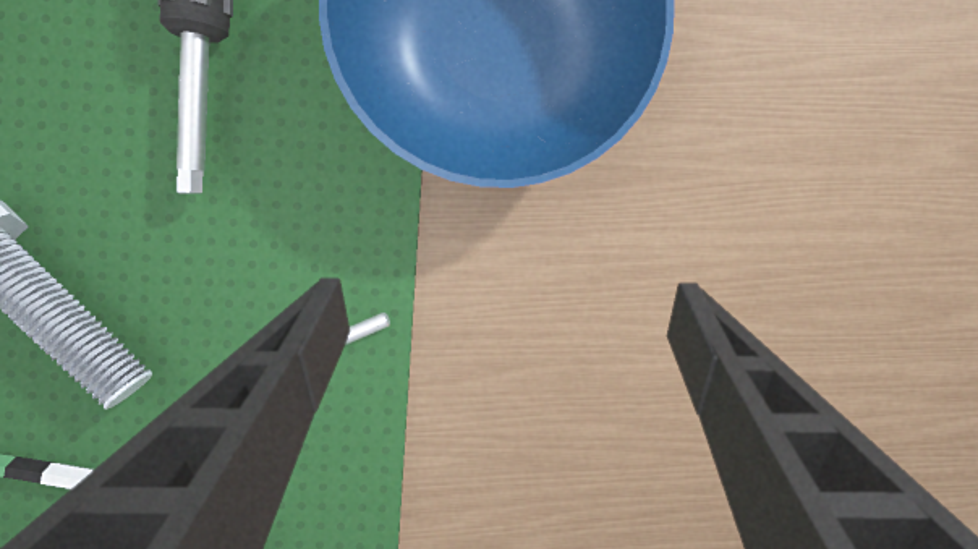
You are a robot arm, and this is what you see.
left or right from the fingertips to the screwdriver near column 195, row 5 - left
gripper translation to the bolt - left by 17.9 cm / down by 5.6 cm / forward by 6.0 cm
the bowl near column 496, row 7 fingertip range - 15.4 cm
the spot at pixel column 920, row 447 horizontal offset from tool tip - right by 20.3 cm
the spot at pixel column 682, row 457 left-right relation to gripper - right
